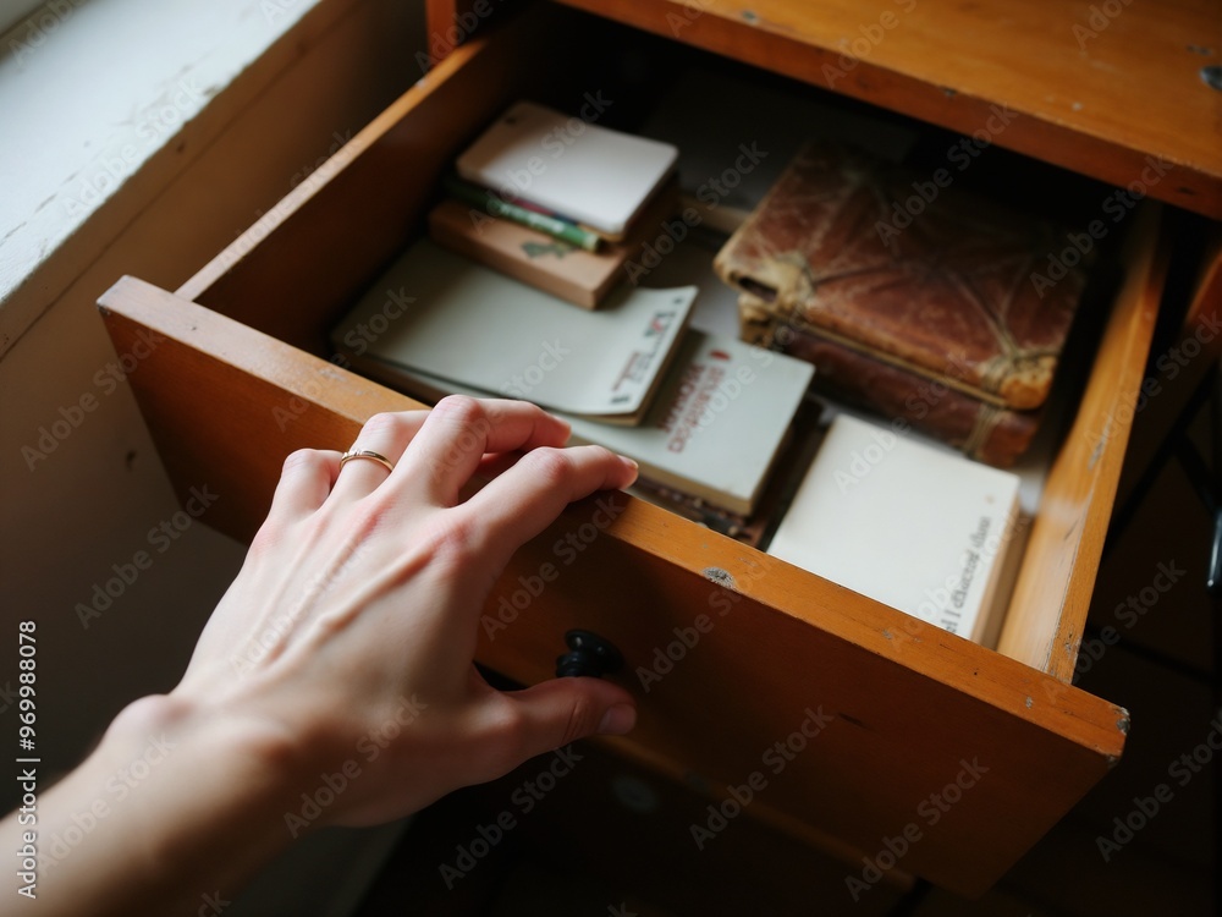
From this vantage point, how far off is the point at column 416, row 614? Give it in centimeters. ~38.8 centimeters
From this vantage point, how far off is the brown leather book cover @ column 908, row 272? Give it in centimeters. ~56.0 centimeters
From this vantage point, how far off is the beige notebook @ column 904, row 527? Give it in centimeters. ~49.9 centimeters
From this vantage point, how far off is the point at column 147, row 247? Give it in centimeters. ~50.7 centimeters
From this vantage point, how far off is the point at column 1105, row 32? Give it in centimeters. ~51.9 centimeters
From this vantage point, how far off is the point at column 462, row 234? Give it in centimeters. ~56.3 centimeters
